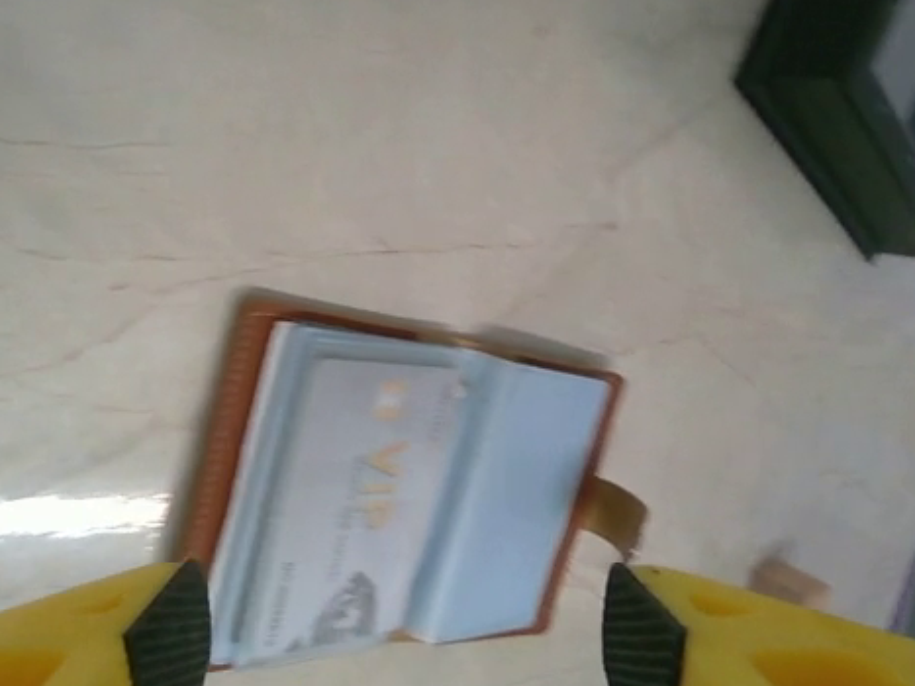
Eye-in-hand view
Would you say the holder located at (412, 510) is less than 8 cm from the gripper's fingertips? No.
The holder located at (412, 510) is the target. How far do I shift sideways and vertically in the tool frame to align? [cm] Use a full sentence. The in-plane displacement from the gripper axis to the holder located at (412, 510) amounts to 0.3 cm to the right and 8.3 cm down.
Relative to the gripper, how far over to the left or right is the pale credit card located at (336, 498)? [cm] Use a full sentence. Lining my fingers up with the pale credit card located at (336, 498) takes a sideways move of 1.8 cm to the left.
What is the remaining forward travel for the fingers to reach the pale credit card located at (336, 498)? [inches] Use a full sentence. Along the gripper's pointing direction, the pale credit card located at (336, 498) lies ahead of the fingertips by 4.0 in.
